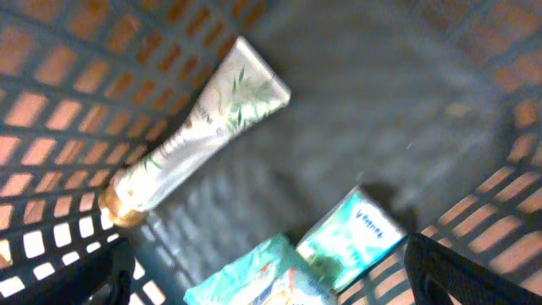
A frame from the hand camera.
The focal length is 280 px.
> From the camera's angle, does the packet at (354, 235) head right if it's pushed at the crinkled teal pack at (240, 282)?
no
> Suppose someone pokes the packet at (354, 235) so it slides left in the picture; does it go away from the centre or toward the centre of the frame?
toward the centre
